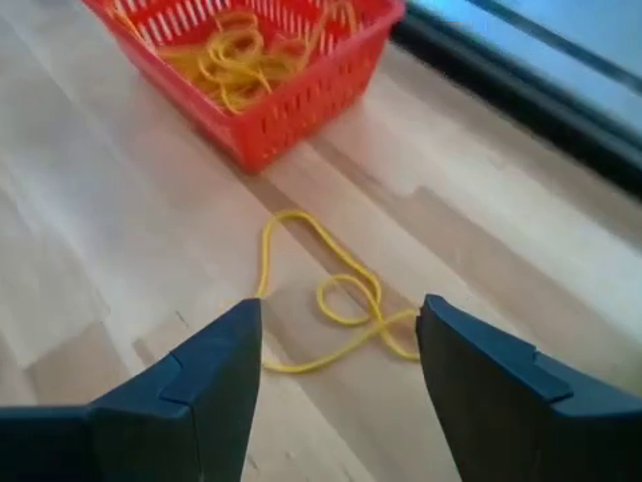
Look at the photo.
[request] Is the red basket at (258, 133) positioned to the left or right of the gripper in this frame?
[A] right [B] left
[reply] B
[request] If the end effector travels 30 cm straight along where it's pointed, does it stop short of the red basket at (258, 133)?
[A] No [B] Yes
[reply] A
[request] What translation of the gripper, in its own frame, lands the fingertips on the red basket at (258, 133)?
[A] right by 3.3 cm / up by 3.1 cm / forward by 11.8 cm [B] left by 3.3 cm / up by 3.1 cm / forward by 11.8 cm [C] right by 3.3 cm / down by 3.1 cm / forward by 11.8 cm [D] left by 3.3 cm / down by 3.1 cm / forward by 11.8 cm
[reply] B
